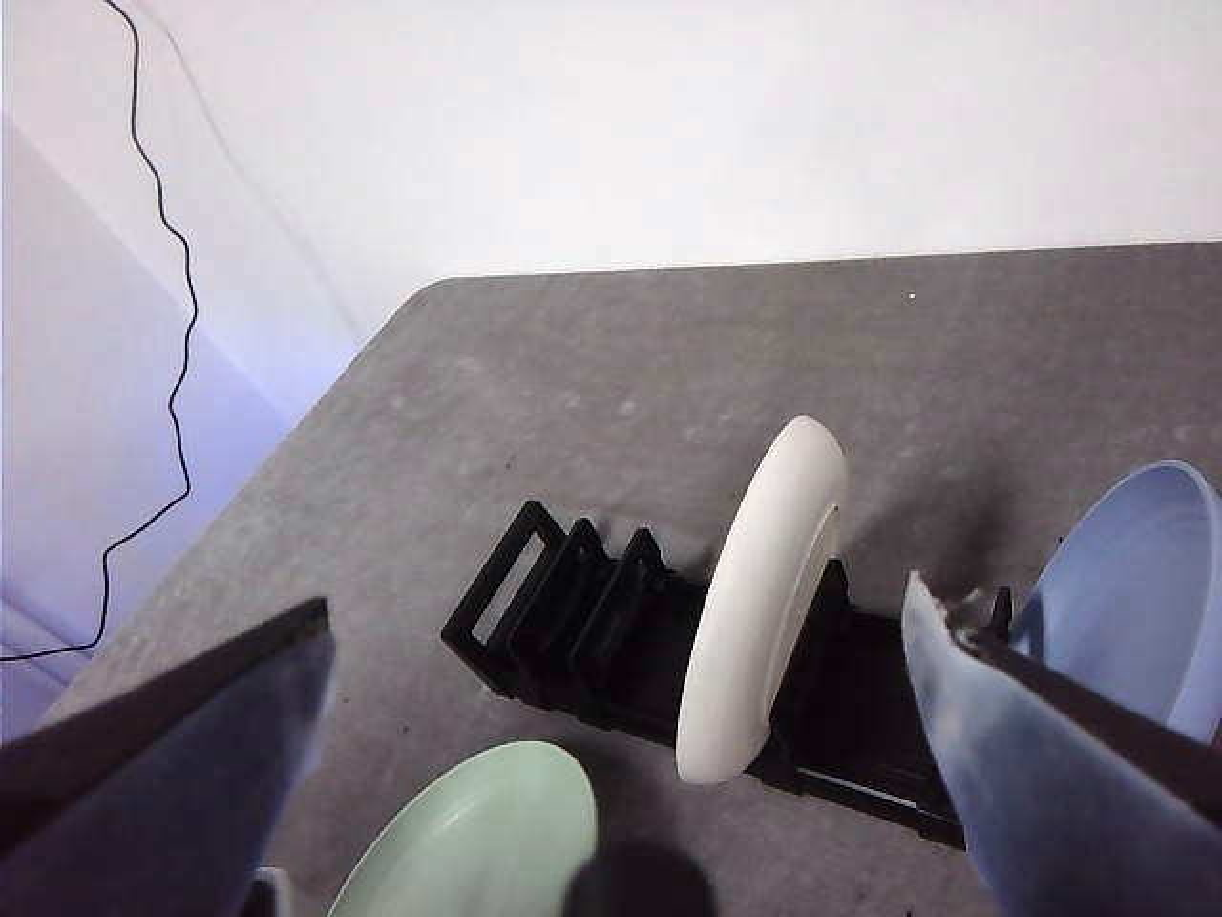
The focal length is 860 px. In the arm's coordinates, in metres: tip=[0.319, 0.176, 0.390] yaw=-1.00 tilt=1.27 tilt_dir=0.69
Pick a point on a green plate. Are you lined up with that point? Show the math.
Green plate: pixel (478, 841)
Going straight down, the gripper lands: below the image
Gap right in the image ≈ 0.005 m
Gap up in the image ≈ -0.057 m (measured in the arm's xy plane; from this camera angle, the point appears above the landing spot)
Image right, in the arm's axes = (cos(yaw), sin(yaw)) = (cos(-1.00), sin(-1.00)) = (0.540, -0.841)
Image up, in the arm's axes = (-sin(yaw), cos(yaw)) = (0.841, 0.540)
Move = gap right · image right + gap up · image up = 0.005 · (0.540, -0.841) + (-0.057) · (0.841, 0.540) = (-0.045, -0.035) m
New position = tip + move = (0.319, 0.176) + (-0.045, -0.035) = (0.274, 0.141) m
Length of the move = √((-0.045)² + (-0.035)²) = 0.057 m
Lined up (within 0.02 m)? 0.057 ≥ 0.02, so no
